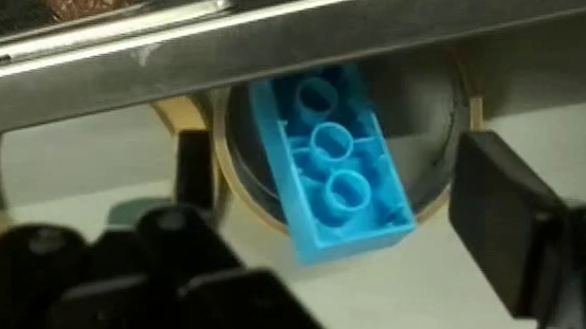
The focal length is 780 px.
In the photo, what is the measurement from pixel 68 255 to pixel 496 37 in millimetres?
241

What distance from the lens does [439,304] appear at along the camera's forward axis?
1.136ft

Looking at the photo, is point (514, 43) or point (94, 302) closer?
point (94, 302)

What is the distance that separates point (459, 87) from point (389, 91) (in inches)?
1.05

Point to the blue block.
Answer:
(334, 168)

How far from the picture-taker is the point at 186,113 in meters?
0.314

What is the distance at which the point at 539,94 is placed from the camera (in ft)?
1.055

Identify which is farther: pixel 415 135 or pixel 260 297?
pixel 415 135

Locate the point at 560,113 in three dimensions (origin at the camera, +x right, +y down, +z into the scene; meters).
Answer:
(0.105, -0.020, 0.324)

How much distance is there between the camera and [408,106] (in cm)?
32.1

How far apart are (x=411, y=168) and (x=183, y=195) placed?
0.202m

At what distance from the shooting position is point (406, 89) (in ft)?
1.045

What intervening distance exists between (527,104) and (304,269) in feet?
0.376

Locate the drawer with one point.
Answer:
(366, 24)

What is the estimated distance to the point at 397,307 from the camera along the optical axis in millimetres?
347

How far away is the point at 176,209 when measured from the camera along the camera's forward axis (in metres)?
0.126

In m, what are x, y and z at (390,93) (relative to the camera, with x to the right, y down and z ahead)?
(0.039, -0.029, 0.319)

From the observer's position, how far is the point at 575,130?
325 millimetres

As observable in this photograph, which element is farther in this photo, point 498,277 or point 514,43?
point 514,43
